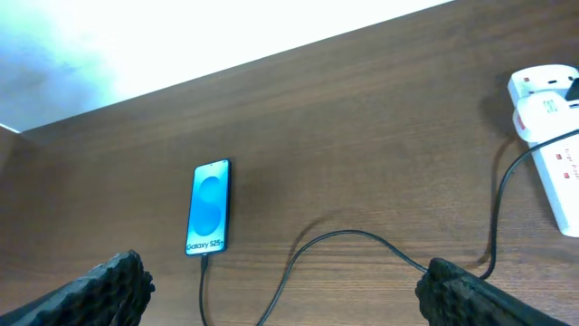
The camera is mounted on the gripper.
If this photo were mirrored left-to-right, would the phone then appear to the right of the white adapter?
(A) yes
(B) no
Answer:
A
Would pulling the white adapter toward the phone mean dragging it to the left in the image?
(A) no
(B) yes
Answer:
B
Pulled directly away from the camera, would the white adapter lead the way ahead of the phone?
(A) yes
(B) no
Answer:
B
